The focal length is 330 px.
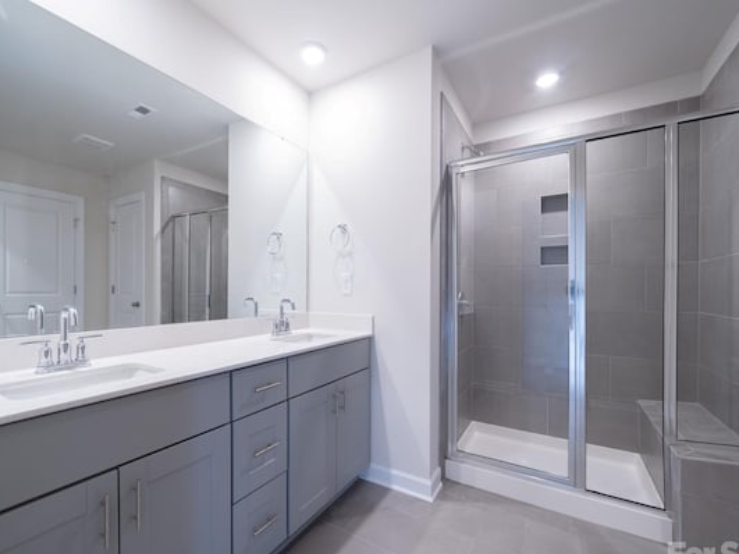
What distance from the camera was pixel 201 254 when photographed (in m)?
1.81

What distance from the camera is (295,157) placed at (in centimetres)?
227

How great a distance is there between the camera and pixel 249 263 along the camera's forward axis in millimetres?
2059

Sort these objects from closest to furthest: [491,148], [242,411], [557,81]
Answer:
[242,411] < [557,81] < [491,148]

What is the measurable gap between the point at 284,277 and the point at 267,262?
0.49ft

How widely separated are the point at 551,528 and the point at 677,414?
0.84 m

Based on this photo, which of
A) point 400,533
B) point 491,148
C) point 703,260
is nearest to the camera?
point 400,533

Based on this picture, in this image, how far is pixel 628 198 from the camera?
2335 mm

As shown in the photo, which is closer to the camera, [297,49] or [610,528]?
[610,528]

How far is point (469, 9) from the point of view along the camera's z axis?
171 cm

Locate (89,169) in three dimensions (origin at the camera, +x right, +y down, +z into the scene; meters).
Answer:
(-1.17, -0.45, 1.41)

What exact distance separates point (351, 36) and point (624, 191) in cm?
204

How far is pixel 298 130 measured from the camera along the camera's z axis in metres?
2.28

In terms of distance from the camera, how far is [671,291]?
5.50 ft

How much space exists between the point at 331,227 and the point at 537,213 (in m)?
1.57

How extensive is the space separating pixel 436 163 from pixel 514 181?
98 cm

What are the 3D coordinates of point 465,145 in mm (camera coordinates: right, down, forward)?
(733, -997, 2611)

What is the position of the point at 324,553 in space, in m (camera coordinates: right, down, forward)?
(-0.19, 1.21, 1.41)

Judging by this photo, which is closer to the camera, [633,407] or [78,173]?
[78,173]

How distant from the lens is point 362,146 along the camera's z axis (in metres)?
2.12

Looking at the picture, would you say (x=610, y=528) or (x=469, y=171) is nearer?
(x=610, y=528)

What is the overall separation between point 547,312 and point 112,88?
112 inches

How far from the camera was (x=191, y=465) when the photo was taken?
1027 mm
